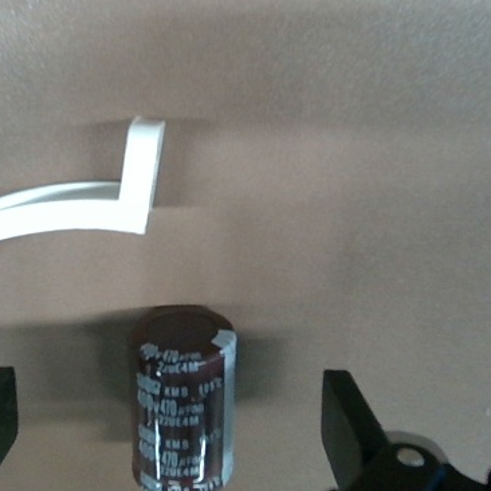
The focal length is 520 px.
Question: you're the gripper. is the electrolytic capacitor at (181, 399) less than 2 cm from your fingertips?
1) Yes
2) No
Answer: 2) No

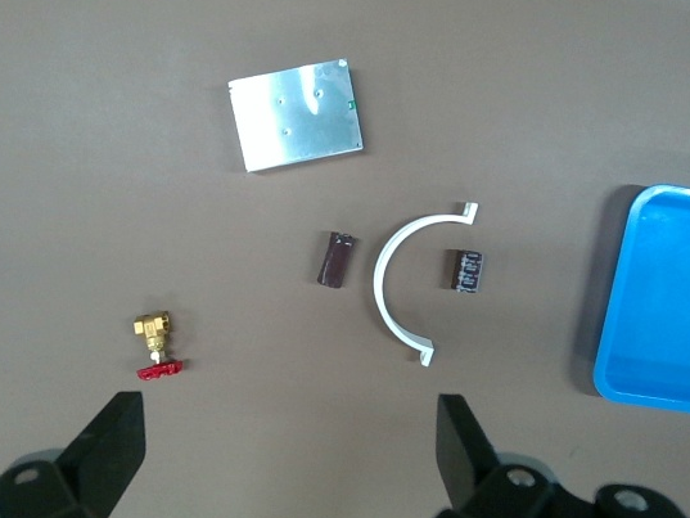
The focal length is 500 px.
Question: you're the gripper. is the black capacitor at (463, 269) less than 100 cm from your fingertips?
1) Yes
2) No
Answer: 1) Yes

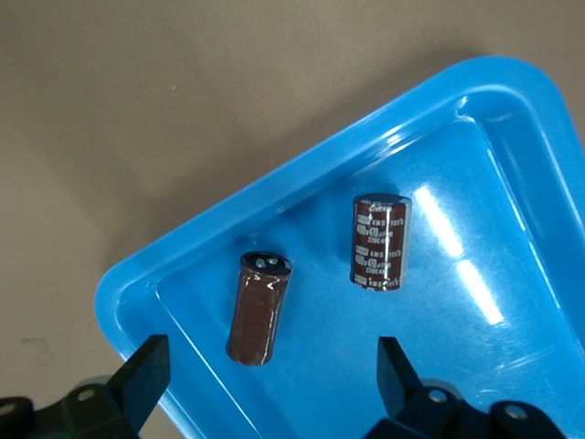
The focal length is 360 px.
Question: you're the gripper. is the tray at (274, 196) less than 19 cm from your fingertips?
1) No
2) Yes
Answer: 2) Yes

